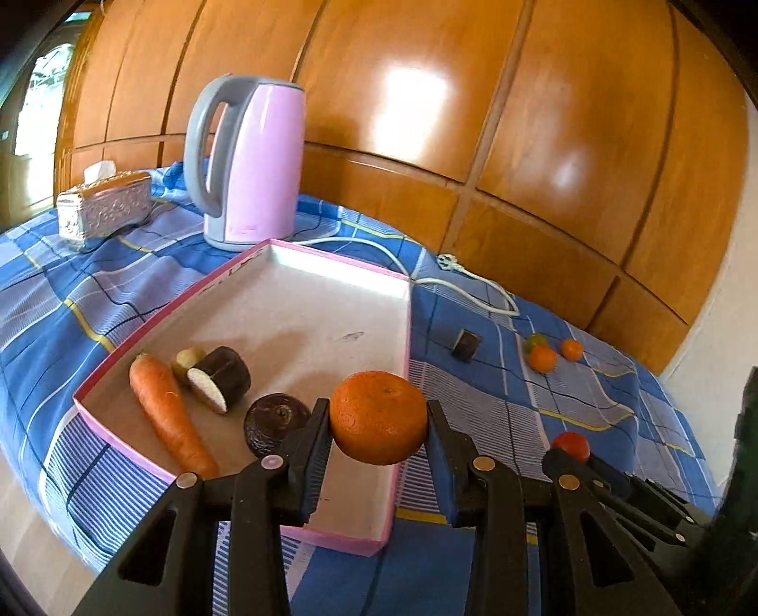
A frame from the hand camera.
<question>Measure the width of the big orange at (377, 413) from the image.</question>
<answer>3.6 centimeters</answer>
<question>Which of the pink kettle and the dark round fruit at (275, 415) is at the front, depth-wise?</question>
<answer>the dark round fruit</answer>
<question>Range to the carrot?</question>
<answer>13.0 centimeters</answer>
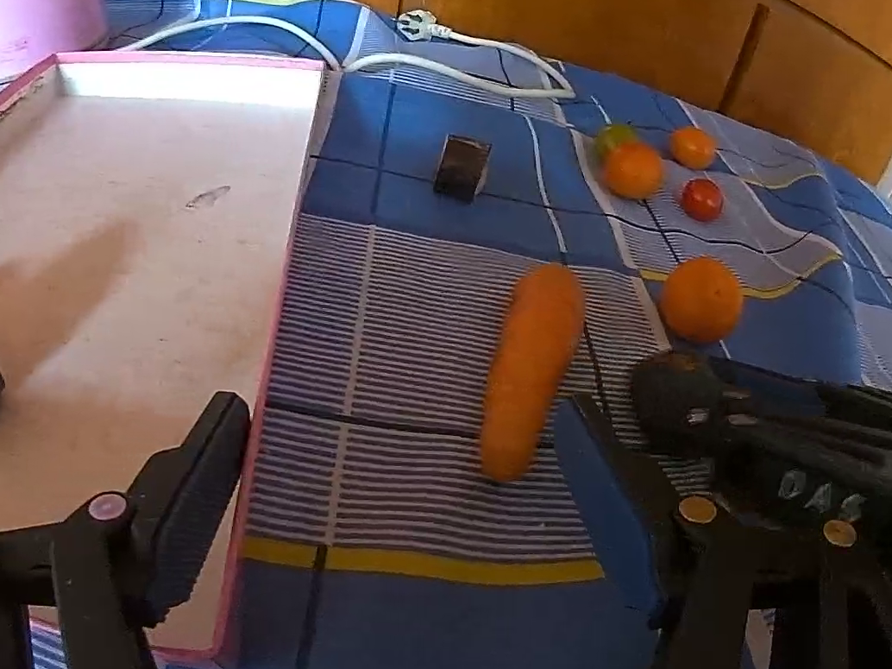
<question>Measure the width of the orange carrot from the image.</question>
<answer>2.3 centimeters</answer>
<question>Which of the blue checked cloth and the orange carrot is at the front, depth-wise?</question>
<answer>the blue checked cloth</answer>
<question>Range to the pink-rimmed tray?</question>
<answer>20.2 centimeters</answer>
